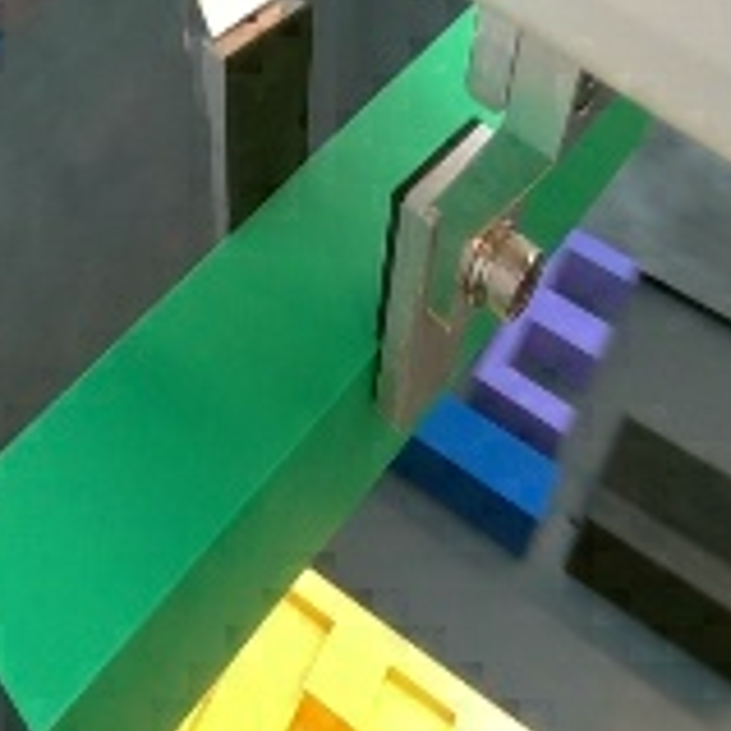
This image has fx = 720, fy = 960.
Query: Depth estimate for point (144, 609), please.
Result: approx. 11.3 centimetres
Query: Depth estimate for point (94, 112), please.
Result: approx. 48.0 centimetres
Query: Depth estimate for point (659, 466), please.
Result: approx. 49.6 centimetres
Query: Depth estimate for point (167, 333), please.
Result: approx. 14.2 centimetres
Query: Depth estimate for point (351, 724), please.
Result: approx. 35.7 centimetres
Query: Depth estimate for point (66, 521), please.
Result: approx. 11.9 centimetres
